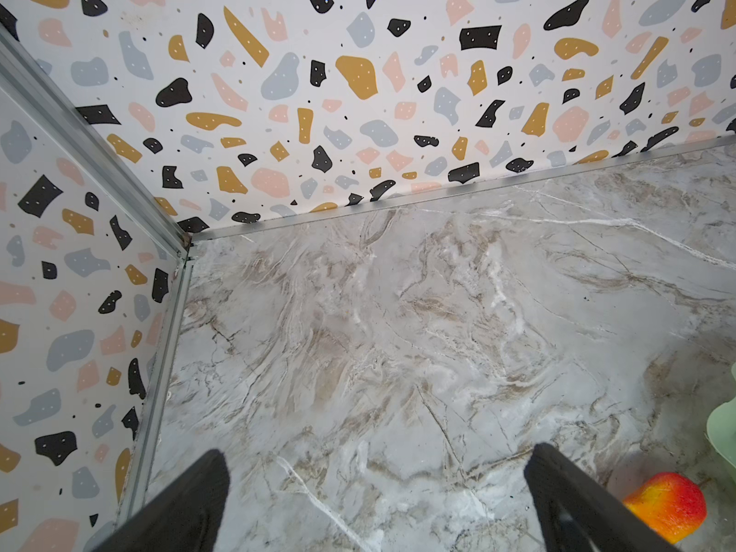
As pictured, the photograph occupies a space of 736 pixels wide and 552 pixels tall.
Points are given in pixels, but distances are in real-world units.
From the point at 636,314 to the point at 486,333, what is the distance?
19.1 centimetres

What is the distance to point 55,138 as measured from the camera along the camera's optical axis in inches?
15.64

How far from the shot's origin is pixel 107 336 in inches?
16.78

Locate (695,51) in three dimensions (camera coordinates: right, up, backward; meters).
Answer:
(0.464, 0.296, -0.435)

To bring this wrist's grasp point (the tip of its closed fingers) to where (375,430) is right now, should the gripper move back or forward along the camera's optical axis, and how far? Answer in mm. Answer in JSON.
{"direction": "forward", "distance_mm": 263}

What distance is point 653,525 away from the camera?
0.250m

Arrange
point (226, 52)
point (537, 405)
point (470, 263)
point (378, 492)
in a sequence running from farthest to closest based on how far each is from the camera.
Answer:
1. point (470, 263)
2. point (226, 52)
3. point (537, 405)
4. point (378, 492)

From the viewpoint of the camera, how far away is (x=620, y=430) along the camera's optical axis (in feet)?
1.052

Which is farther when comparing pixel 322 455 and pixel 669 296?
pixel 669 296

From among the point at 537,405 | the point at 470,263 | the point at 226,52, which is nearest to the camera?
the point at 537,405

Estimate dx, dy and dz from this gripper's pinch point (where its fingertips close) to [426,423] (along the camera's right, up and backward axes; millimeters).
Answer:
(66, -106, -259)

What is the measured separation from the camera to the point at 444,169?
0.544 m

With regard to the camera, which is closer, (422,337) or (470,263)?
(422,337)

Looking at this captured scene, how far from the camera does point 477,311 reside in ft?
1.362

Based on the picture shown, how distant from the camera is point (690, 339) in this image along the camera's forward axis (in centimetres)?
35.8

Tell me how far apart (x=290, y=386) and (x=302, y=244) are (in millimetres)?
216

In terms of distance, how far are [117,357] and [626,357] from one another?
65.6cm

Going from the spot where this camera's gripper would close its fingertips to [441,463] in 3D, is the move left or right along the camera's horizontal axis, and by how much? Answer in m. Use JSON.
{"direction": "right", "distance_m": 0.078}

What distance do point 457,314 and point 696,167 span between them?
47.4 cm

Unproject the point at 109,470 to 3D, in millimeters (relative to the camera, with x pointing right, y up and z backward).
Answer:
(-322, -227, -391)

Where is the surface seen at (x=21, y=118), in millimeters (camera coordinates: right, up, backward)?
(-384, 164, -367)

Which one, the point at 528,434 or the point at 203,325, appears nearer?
the point at 528,434

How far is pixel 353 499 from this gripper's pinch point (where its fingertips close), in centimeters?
28.6

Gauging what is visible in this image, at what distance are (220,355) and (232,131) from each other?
0.957ft

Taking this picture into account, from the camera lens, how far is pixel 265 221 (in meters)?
0.580

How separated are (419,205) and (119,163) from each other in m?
0.447

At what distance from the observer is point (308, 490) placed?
0.333 metres
